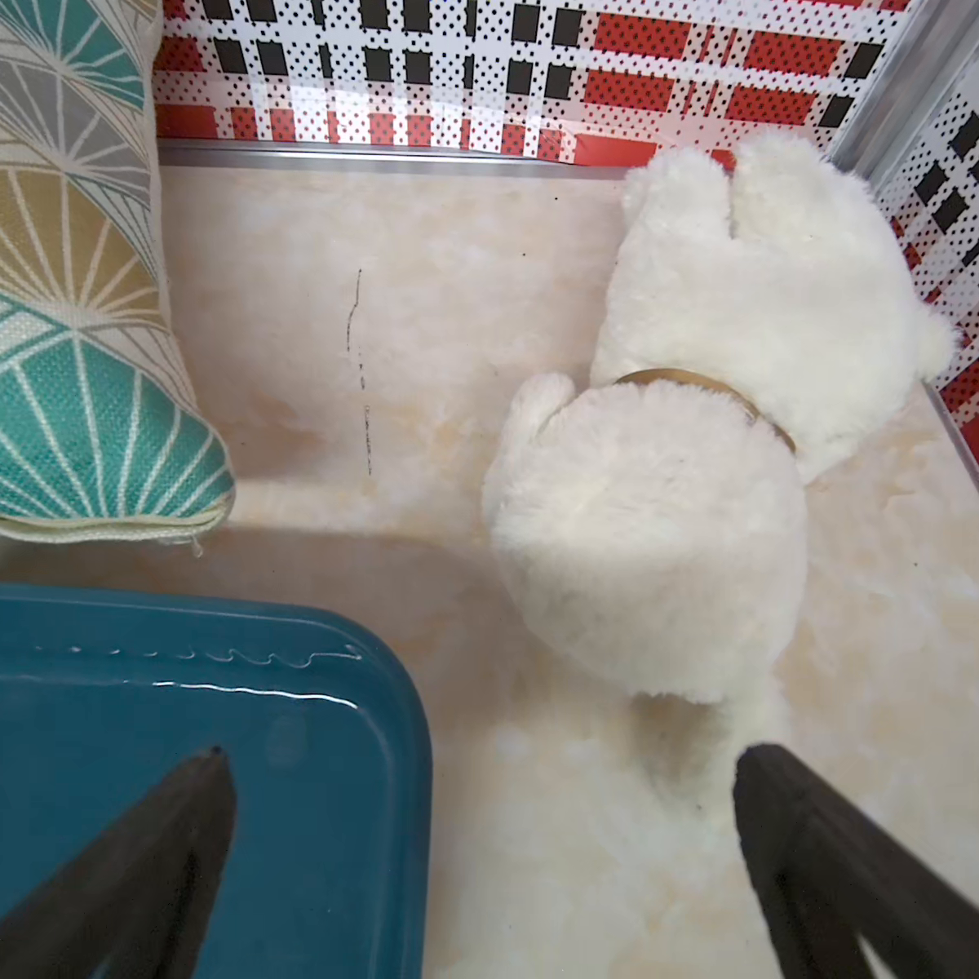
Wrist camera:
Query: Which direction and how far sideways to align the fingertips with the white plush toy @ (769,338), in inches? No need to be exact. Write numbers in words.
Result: right by four inches
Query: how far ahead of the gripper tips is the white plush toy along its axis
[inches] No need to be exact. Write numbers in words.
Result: six inches
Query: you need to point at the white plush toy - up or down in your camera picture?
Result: up
